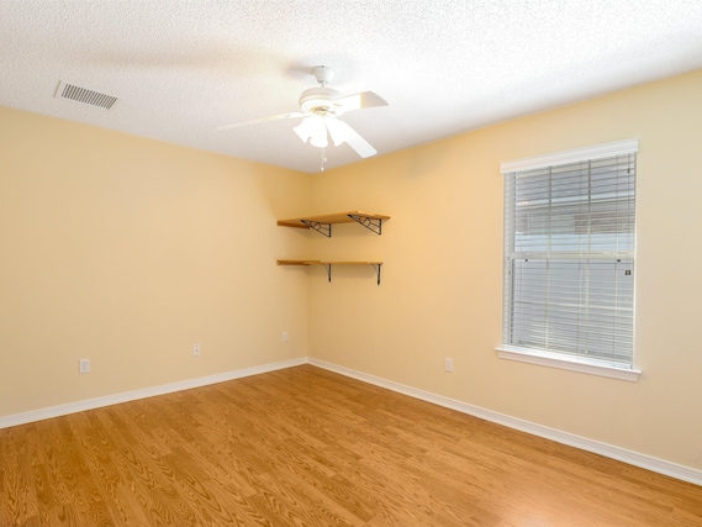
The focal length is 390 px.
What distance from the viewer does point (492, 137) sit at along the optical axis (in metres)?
3.21

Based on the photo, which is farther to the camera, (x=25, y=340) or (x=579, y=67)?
(x=25, y=340)

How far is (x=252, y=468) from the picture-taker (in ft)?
8.01

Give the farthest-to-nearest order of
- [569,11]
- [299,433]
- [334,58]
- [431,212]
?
[431,212]
[299,433]
[334,58]
[569,11]

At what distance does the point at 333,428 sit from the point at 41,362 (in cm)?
236

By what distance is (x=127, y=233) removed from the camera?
3567 millimetres

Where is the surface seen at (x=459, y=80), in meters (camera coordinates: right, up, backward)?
(0.68, 1.15, -2.46)

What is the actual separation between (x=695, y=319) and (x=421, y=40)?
2223mm

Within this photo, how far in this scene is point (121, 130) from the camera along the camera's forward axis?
3.47 meters

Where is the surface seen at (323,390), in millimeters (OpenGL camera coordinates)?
(-268, -1269, -3922)

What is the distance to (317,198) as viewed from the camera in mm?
4940

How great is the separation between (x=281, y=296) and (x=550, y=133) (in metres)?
3.26

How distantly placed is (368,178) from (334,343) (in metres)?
1.95

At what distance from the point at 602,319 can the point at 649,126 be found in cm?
127

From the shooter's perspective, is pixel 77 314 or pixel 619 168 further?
pixel 77 314

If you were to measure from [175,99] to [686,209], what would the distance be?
11.0 ft

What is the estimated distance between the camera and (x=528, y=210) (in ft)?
9.96

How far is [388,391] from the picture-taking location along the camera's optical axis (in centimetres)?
392

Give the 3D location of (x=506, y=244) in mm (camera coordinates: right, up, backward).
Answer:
(1253, 149, -3138)

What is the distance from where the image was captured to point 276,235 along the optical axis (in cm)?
468

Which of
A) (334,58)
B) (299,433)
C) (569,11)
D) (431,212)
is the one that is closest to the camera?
(569,11)

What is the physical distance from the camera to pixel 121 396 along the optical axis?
353 cm

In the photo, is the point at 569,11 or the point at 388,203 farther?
the point at 388,203
